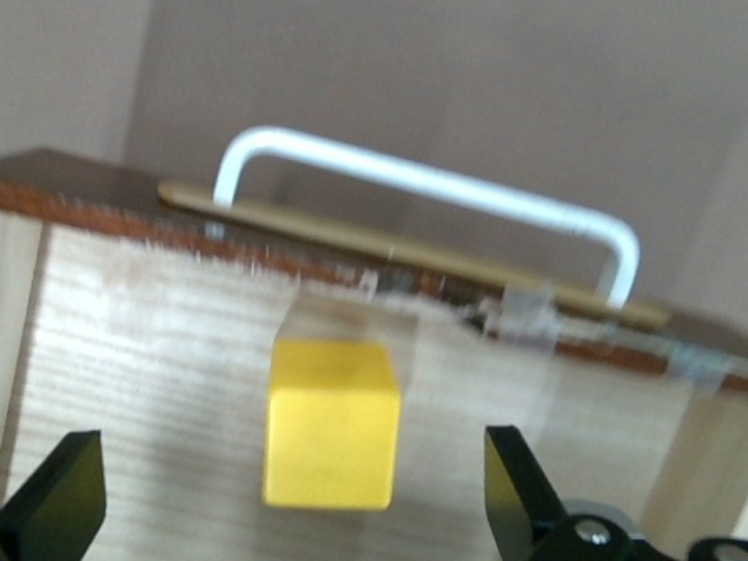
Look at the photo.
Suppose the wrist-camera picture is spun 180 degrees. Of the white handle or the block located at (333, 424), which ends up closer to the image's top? the block
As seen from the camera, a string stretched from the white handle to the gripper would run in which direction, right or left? left
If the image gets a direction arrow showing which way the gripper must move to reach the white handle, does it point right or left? right
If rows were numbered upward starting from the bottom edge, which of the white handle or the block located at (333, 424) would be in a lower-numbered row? the block
